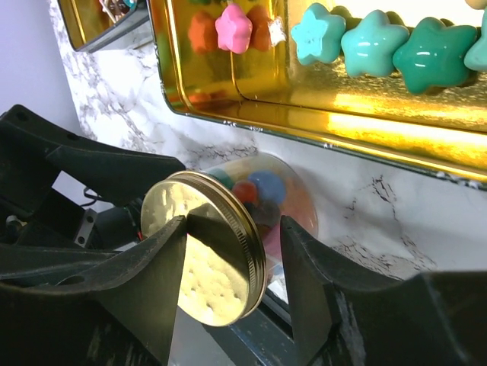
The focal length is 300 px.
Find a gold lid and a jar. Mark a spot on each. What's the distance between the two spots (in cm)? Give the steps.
Gold lid: at (222, 289), depth: about 14.7 cm
Jar: at (233, 202), depth: about 13.8 cm
Gap in the image plane: about 4.4 cm
Depth gap = 14.7 - 13.8 = 0.9 cm
Straight-line distance = sqrt(gap in the image plane^2 + depth gap^2) = sqrt(4.4^2 + 0.9^2) = 4.5 cm
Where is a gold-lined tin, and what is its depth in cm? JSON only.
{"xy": [369, 116], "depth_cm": 13.0}
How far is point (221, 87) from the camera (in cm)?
18.1
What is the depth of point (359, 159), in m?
0.144
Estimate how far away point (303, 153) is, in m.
0.170
